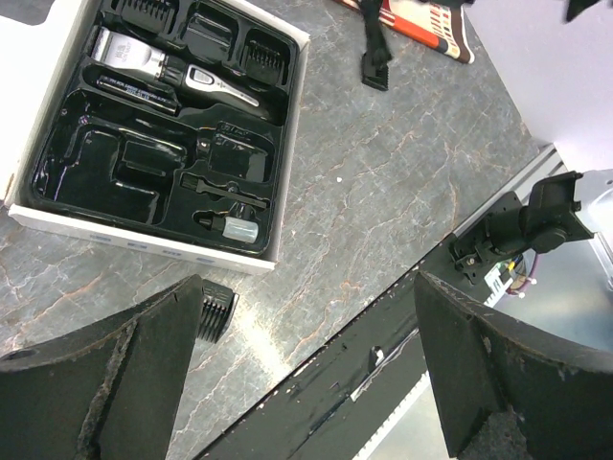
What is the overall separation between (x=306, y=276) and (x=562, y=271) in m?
0.523

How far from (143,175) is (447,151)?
17.82 inches

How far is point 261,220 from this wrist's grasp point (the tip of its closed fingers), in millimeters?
214

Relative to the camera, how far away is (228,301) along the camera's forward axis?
36.8 cm

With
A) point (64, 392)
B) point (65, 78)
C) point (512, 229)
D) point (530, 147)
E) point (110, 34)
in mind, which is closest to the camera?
point (64, 392)

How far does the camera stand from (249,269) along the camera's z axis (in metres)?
0.362

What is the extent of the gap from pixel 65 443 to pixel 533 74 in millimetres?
838

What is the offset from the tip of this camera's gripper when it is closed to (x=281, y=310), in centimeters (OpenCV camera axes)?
(-3.1, 6.7, 25.5)

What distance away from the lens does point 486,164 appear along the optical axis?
2.077 ft

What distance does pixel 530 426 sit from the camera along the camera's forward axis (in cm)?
7.0

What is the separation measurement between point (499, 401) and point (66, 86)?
14.25 inches

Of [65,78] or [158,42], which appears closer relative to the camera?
[65,78]

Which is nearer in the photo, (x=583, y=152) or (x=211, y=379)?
(x=211, y=379)

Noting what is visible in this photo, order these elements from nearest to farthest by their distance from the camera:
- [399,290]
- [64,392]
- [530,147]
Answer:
[64,392]
[399,290]
[530,147]

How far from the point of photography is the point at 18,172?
0.877 ft

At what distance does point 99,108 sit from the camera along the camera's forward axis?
1.069ft

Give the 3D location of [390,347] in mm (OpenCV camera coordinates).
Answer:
(96, 142, 460)

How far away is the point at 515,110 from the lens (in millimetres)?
716

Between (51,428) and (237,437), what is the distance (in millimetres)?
337

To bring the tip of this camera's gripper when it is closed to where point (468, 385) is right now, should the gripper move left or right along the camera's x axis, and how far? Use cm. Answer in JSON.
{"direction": "right", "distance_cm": 4.3}

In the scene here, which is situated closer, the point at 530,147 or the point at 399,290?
the point at 399,290

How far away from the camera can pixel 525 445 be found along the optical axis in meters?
0.073

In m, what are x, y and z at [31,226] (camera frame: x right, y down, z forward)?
(-0.230, -0.004, 0.303)

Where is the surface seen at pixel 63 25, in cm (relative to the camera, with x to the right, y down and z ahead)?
(-20.2, -16.8, 30.3)

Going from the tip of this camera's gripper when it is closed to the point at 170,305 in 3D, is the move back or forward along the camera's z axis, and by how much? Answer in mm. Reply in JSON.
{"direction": "back", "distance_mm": 35}

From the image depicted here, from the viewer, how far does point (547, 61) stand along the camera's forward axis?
26.06 inches

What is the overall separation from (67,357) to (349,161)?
1.474 ft
